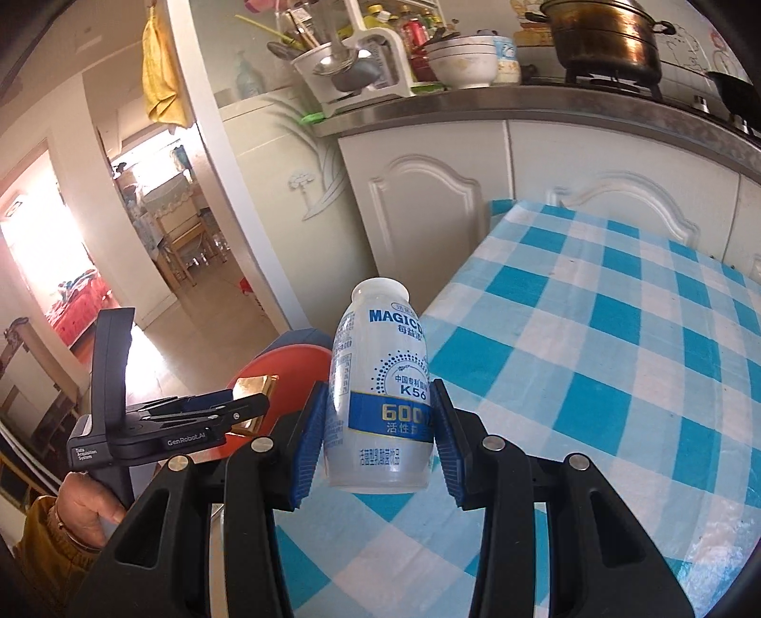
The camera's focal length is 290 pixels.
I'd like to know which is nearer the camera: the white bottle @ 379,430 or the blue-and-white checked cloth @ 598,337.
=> The white bottle
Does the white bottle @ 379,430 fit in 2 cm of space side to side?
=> No
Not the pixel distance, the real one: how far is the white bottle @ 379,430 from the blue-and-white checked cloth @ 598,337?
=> 22.8 cm
